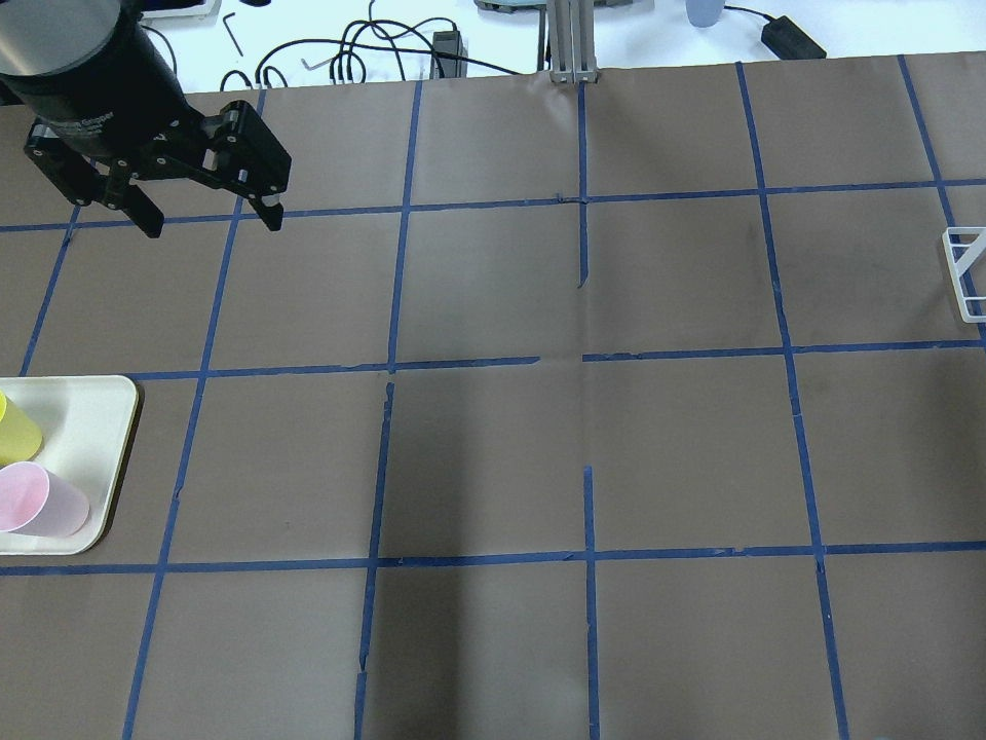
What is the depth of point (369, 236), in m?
0.981
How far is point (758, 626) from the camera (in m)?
0.747
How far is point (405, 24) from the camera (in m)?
1.236
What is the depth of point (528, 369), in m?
0.883
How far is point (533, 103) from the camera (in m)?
1.054
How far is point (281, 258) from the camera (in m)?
0.974
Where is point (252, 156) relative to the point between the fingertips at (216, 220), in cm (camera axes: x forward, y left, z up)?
-7.9, -6.2, 2.4
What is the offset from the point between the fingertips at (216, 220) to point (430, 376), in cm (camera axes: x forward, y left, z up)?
35.0, -9.2, -12.0
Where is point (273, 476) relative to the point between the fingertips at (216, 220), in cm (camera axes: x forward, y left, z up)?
30.4, 8.3, -23.6
